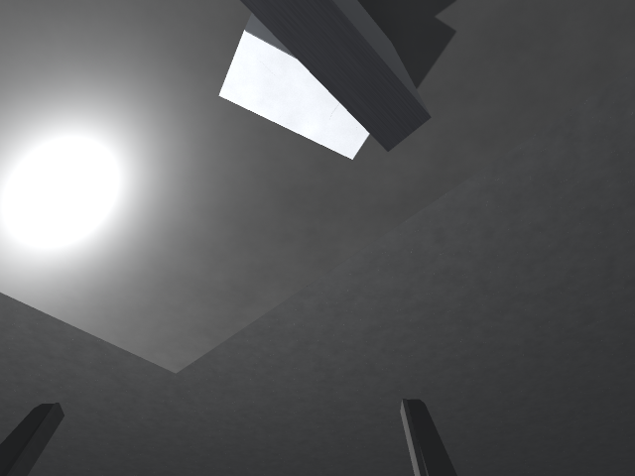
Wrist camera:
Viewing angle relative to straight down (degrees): 40
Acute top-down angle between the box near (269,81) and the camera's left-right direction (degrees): 28
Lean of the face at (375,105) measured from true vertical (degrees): 90
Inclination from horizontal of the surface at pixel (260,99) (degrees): 0
